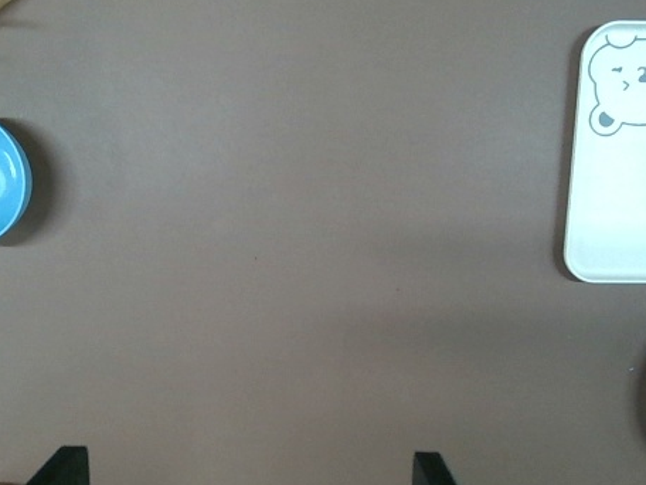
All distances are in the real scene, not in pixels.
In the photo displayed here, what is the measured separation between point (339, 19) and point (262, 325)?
0.330m

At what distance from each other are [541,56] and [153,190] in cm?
42.7

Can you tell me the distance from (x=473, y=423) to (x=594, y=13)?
1.483 feet

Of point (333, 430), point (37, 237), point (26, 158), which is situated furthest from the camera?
point (333, 430)

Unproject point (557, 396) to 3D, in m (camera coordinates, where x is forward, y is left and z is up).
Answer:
(0.629, -0.265, -0.175)

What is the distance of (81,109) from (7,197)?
0.120m

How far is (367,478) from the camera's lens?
2.053 feet

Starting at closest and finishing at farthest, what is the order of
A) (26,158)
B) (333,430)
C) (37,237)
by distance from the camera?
(26,158)
(37,237)
(333,430)

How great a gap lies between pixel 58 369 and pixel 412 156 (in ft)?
1.490

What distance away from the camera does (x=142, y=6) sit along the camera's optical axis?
55.7 cm

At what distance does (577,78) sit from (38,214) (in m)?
0.585

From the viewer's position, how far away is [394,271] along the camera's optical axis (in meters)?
0.603

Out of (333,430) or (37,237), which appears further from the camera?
(333,430)

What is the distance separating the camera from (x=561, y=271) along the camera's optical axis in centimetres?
61.4

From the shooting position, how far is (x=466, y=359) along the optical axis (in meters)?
0.618

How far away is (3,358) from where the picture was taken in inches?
23.04

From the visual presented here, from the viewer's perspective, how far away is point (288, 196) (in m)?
0.587

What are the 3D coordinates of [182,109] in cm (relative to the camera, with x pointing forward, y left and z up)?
(57.0, 14.7, 13.8)

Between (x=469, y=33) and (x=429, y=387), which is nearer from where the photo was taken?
(x=469, y=33)

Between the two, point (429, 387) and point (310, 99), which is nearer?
point (310, 99)

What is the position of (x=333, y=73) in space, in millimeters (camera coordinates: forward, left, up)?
(576, -10, 174)

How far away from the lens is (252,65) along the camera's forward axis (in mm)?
571

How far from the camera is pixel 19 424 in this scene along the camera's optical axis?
0.594 metres
